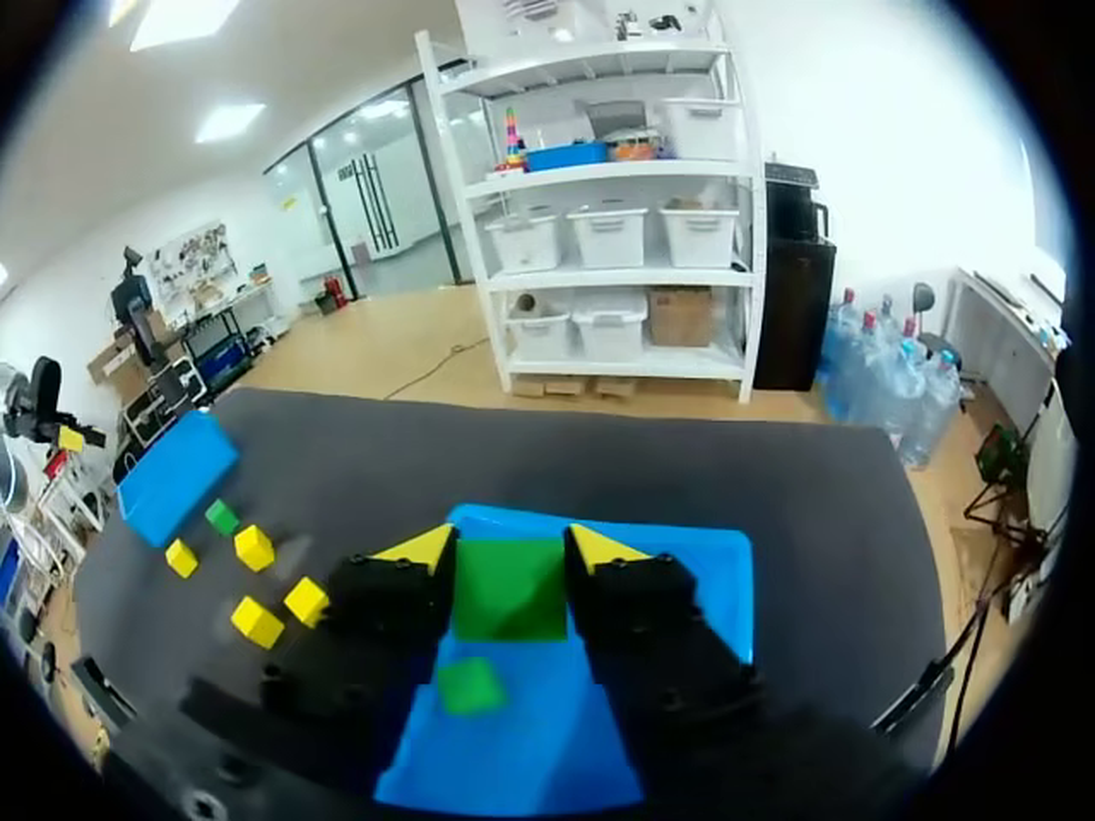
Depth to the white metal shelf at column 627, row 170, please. Around 40.6 inches.
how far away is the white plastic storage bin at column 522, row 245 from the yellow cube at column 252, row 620 Around 55.9 inches.
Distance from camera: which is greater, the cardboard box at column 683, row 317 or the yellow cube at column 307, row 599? The cardboard box.
